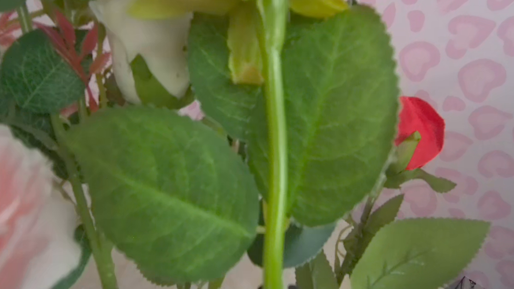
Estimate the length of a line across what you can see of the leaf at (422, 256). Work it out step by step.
Physical span: about 5.9 cm
Endpoints: (354, 269), (480, 246)
Apparent span = sqrt((480 - 354)^2 + (269 - 246)^2) = 128 px
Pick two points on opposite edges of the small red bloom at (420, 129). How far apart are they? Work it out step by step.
Physical span: about 4.7 cm
Endpoints: (416, 168), (424, 101)
Apparent span = sqrt((424 - 416)^2 + (168 - 101)^2) = 67 px
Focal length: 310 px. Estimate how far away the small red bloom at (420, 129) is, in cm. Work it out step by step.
Depth = focal length * physical span / apparent span = 310 * 4.7 / 67 = 21.7 cm
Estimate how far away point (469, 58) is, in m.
0.551
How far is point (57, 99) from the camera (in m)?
0.137
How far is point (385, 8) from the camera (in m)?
0.606
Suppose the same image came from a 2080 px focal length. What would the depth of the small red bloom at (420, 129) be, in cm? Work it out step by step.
Depth = focal length * physical span / apparent span = 2080 * 4.7 / 67 = 145.9 cm
